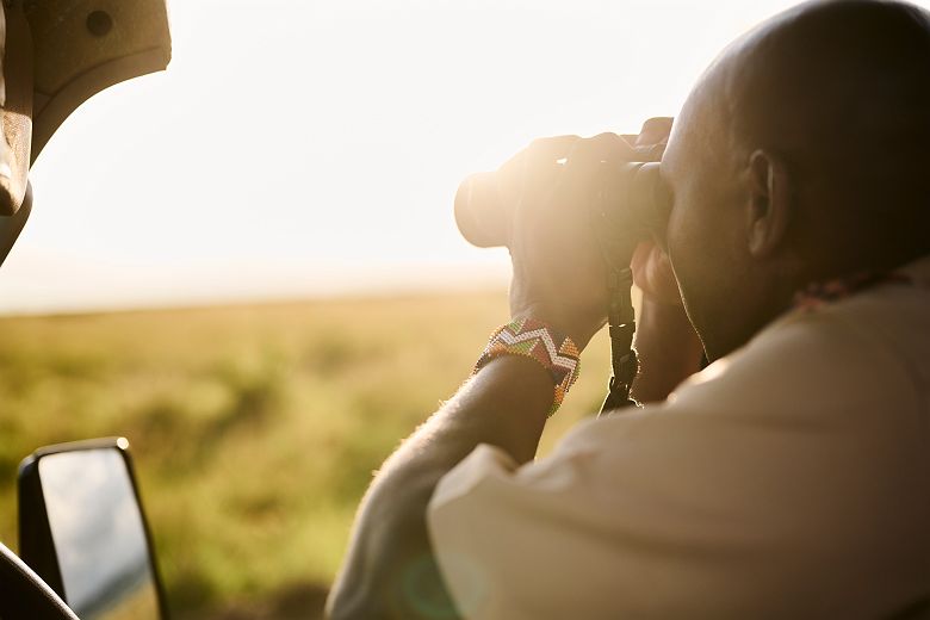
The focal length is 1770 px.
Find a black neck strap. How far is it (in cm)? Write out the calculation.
Position in the image: (620, 340)
Opposite edges: (620, 270), (620, 408)
Span in the image = 408 - 270 = 138 px
True span ≈ 10.0 cm
Distance from the camera = focal length * true span / span in the image = 1770 * 10.0 / 138 = 128.3 cm
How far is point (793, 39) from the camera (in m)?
1.025
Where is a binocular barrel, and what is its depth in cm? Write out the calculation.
Position in the image: (615, 203)
Opposite edges: (456, 212), (665, 193)
Span in the image = sqrt((665 - 456)^2 + (212 - 193)^2) = 210 px
True span ≈ 14.7 cm
Distance from the camera = focal length * true span / span in the image = 1770 * 14.7 / 210 = 123.9 cm
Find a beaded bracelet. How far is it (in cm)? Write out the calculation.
Position in the image: (538, 351)
Opposite edges: (495, 332), (577, 373)
Span in the image = sqrt((577 - 495)^2 + (373 - 332)^2) = 92 px
True span ≈ 6.5 cm
Distance from the camera = focal length * true span / span in the image = 1770 * 6.5 / 92 = 125.1 cm
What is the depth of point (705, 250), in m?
1.101
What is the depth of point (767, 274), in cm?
106.5
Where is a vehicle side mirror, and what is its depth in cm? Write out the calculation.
Position in the image: (88, 531)
Opposite edges: (53, 447), (126, 617)
Span in the image = sqrt((126 - 53)^2 + (617 - 447)^2) = 185 px
True span ≈ 16.4 cm
Distance from the camera = focal length * true span / span in the image = 1770 * 16.4 / 185 = 156.9 cm
